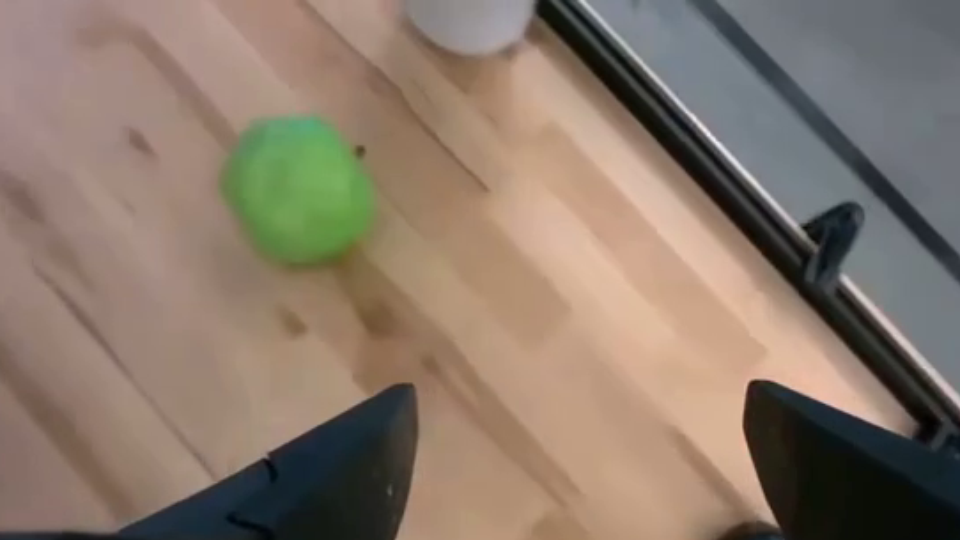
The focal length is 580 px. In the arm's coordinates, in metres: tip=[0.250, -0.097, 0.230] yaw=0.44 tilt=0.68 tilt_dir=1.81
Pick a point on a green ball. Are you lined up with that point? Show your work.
Green ball: pixel (296, 185)
Going straight down, the gripper lands at: (489, 469)
Gap right in the image ≈ -0.107 m
Gap up in the image ≈ 0.131 m
Image right, in the arm's axes = (cos(yaw), sin(yaw)) = (cos(0.44), sin(0.44)) = (0.905, 0.426)
Image up, in the arm's axes = (-sin(yaw), cos(yaw)) = (-0.426, 0.905)
Move = gap right × image right + gap up × image up = -0.107 × (0.905, 0.426) + 0.131 × (-0.426, 0.905) = (-0.153, 0.073) m
New position = tip + move = (0.250, -0.097) + (-0.153, 0.073) = (0.097, -0.024) m
Distance to move = √((-0.153)² + 0.073²) = 0.170 m
Lined up (within 0.02 m)? 0.170 ≥ 0.02, so no
